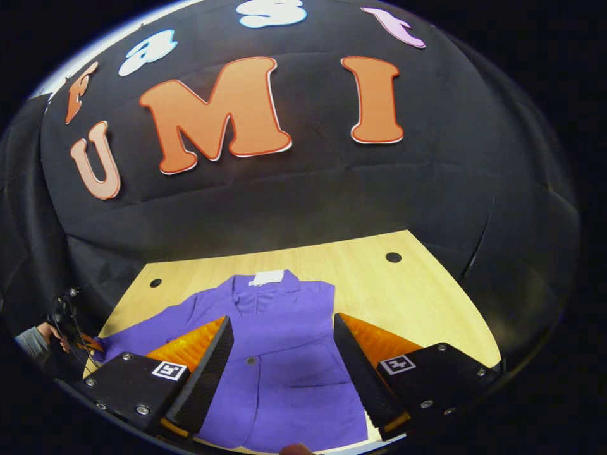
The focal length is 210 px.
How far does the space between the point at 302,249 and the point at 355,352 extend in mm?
637

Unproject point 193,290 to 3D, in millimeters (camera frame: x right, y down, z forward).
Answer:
(-346, 229, 553)

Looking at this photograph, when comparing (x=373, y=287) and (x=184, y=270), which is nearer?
(x=373, y=287)

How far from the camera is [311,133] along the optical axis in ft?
1.462

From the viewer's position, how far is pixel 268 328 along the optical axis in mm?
403

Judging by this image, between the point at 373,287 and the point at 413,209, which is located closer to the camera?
the point at 373,287

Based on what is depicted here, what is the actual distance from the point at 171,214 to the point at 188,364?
0.610 metres

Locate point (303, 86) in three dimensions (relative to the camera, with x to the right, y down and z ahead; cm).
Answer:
(1.6, -36.2, 36.0)

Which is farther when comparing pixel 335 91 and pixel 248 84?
pixel 335 91

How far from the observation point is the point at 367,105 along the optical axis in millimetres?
404

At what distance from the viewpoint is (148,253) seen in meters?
0.641

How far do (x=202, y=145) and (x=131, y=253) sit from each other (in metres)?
0.621

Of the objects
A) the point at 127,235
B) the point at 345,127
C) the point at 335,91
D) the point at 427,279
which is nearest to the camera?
the point at 335,91

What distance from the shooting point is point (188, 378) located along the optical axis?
0.056 m

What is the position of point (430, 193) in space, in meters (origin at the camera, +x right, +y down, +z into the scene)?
(0.464, -0.142, 0.628)

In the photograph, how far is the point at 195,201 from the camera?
0.531 metres

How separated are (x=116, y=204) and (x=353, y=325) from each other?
2.499 feet

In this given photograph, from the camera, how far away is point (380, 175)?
0.562 m

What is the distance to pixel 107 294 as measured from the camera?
592 mm

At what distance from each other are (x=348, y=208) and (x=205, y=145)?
0.466 meters

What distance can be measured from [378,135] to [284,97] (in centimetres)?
26.3

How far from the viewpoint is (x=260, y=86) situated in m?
0.344

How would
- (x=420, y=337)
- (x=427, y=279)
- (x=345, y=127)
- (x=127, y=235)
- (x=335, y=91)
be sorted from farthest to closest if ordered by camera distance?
(x=127, y=235)
(x=427, y=279)
(x=345, y=127)
(x=335, y=91)
(x=420, y=337)
